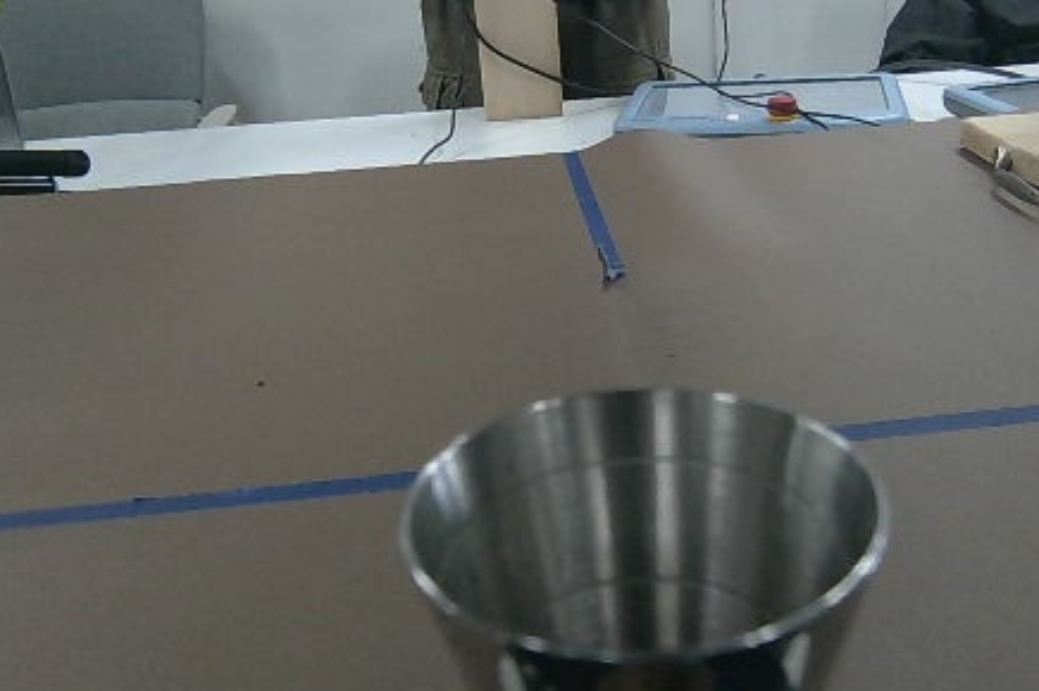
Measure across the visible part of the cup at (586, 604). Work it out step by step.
Physical size: about 4.2 cm
Endpoints: (432, 604), (854, 604)
Size in pixels = 854 - 432 = 422 px
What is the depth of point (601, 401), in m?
0.135
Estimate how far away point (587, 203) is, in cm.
62.2
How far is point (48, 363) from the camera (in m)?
0.452
